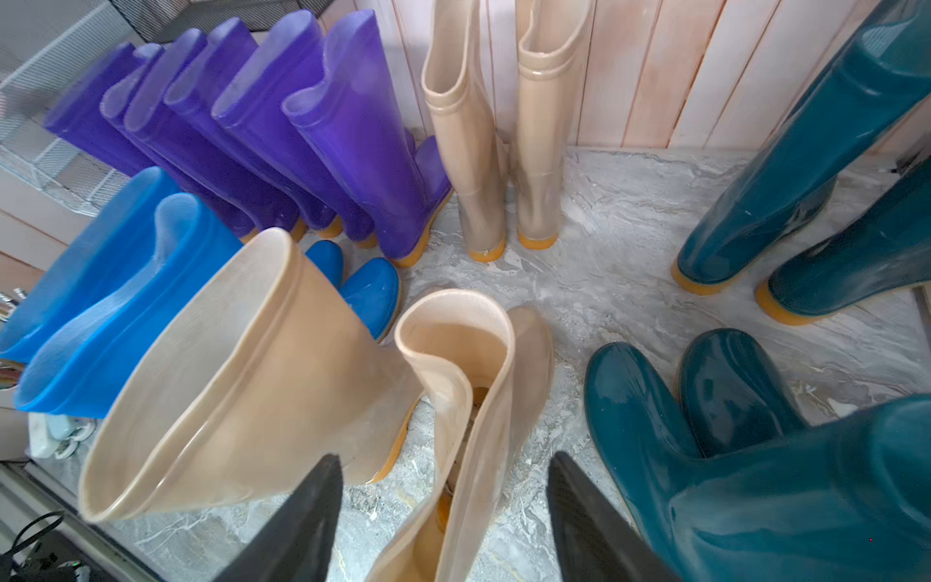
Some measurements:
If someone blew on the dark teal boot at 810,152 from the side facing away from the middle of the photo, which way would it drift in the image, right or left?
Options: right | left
left
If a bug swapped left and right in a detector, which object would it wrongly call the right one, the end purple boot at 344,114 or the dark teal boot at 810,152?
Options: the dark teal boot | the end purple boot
the end purple boot
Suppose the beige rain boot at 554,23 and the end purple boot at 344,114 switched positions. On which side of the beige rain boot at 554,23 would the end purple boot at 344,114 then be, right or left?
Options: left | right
right
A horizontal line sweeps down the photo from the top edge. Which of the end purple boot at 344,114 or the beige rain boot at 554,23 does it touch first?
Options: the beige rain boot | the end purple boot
the beige rain boot
